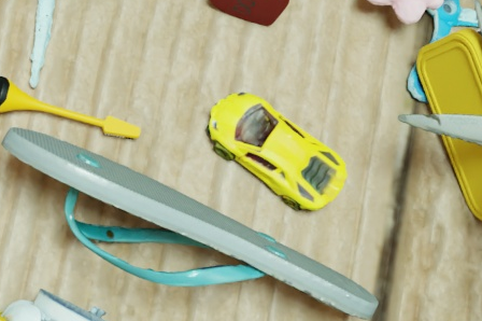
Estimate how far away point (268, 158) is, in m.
0.68
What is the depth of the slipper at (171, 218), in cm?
64.7
